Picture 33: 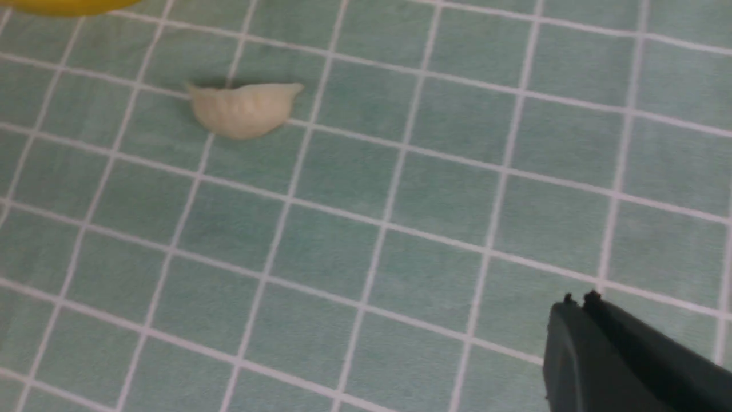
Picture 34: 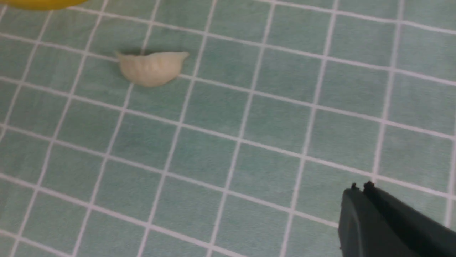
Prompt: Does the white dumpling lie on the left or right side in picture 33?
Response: left

